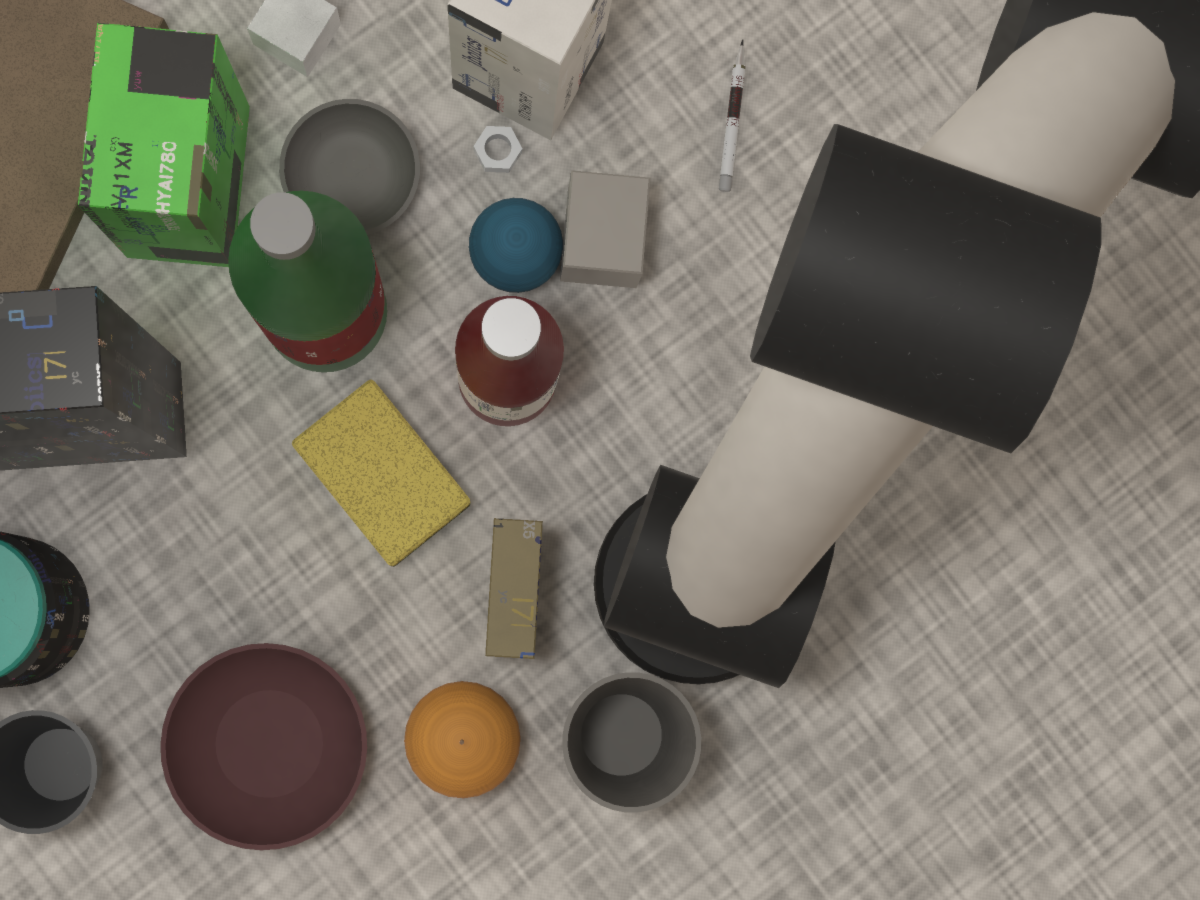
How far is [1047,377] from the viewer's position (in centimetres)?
81.2

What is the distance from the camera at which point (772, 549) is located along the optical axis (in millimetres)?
1074

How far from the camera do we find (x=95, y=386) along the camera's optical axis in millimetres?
1110

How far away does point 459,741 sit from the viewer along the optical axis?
1350 mm

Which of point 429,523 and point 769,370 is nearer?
point 769,370

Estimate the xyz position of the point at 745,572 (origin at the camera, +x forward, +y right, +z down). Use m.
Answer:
(1.121, 0.069, 0.058)

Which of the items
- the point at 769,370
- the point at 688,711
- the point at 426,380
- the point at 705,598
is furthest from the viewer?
the point at 426,380

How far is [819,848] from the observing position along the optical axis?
1417 millimetres

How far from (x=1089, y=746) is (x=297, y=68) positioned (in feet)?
2.083

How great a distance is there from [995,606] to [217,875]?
0.496m

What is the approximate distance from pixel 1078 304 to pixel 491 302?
20.81 inches

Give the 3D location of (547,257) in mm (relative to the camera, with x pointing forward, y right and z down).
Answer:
(1391, -31, -114)

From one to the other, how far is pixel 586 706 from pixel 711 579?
0.782ft

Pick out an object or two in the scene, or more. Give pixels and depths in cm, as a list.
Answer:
- bottle [508,360]: 122.2 cm
- cup [45,771]: 139.5 cm

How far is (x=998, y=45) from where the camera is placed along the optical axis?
1037 millimetres

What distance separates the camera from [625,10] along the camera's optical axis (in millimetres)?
1453

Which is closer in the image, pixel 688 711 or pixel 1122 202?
pixel 688 711

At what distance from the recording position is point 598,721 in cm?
141.3
